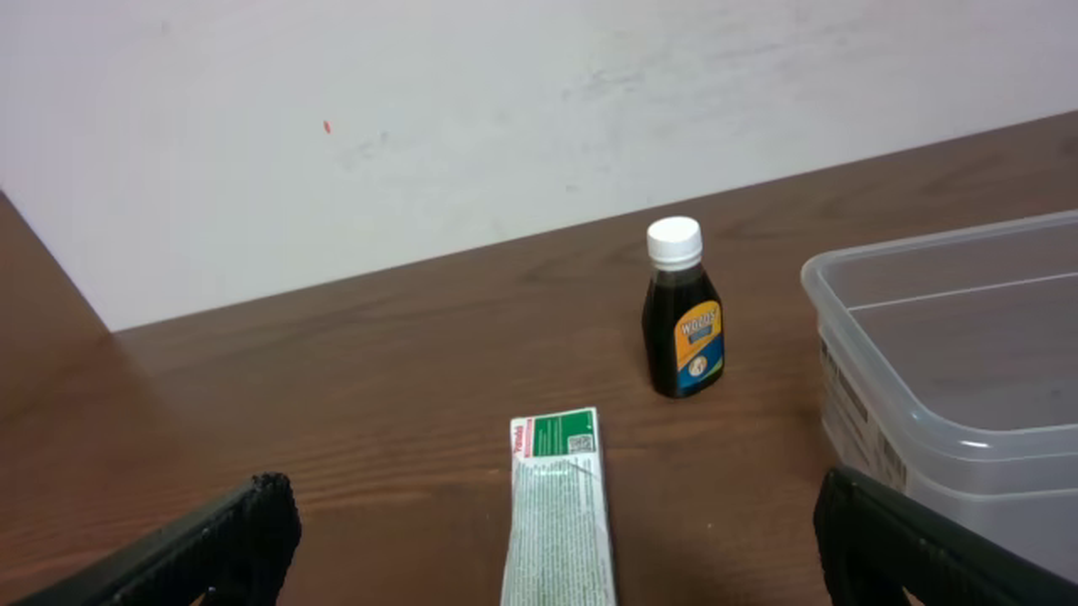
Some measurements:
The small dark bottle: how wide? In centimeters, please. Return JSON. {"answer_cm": 4.6}
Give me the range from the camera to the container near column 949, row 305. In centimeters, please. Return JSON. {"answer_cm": 27.8}
